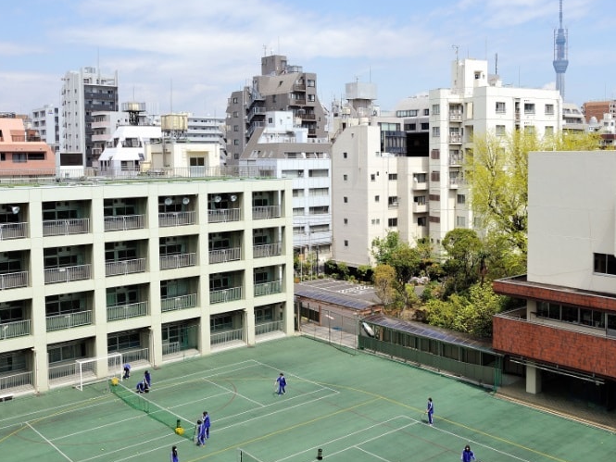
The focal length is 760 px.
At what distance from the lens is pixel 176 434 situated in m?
32.9

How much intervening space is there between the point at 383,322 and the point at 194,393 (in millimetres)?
12687

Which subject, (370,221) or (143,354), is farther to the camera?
(370,221)

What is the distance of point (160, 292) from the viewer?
4383 cm

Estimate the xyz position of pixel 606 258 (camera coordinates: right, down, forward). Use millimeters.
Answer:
(13260, 1236, 32951)

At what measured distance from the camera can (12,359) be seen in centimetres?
4014

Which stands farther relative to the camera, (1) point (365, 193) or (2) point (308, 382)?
(1) point (365, 193)

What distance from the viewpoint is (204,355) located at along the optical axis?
147 ft

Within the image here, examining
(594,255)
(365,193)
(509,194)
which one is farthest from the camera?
(365,193)

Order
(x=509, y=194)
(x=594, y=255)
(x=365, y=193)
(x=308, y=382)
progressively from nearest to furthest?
(x=594, y=255) < (x=308, y=382) < (x=509, y=194) < (x=365, y=193)

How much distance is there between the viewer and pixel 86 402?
123 feet

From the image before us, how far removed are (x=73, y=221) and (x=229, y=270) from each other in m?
9.70

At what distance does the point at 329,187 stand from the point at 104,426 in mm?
48493

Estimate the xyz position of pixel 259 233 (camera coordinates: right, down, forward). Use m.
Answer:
(-3.08, 0.18, 48.79)

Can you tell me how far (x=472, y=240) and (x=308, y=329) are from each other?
12.6 m

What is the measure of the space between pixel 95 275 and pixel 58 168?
10132mm

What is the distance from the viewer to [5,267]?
3960 cm

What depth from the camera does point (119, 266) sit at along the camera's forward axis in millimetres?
41962

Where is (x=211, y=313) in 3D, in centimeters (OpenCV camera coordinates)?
(-568, 488, 4514)

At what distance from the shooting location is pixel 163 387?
3938cm

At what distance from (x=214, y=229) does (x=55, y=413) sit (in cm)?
1390

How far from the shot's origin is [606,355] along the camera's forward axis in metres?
31.8
